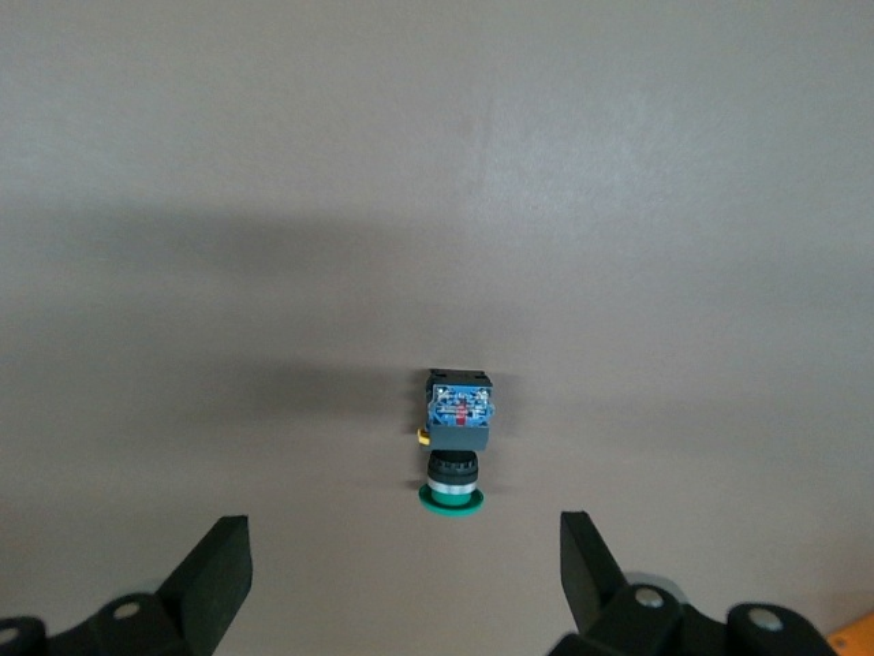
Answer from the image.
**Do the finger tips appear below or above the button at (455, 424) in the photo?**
below

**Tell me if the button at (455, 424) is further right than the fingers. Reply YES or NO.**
YES

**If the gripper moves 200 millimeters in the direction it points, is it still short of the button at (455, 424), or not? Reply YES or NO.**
NO

